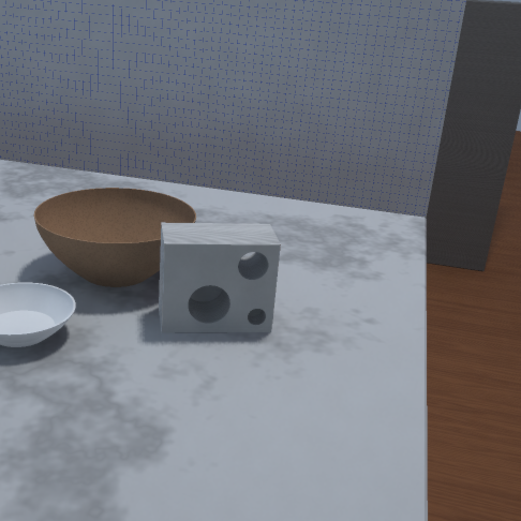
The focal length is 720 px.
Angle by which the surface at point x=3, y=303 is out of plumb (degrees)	45 degrees
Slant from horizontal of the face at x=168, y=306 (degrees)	90 degrees
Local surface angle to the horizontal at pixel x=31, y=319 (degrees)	0 degrees
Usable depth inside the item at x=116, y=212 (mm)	56 millimetres
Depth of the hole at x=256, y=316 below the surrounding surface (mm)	15 millimetres
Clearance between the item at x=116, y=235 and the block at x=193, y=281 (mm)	7 millimetres
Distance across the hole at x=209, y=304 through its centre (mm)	33 millimetres
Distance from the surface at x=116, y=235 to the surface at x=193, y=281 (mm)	174 millimetres
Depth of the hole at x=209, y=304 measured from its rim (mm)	36 millimetres
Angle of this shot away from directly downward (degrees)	67 degrees
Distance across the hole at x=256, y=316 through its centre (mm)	15 millimetres
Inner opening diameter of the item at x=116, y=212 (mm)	140 millimetres
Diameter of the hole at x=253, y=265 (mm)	23 millimetres
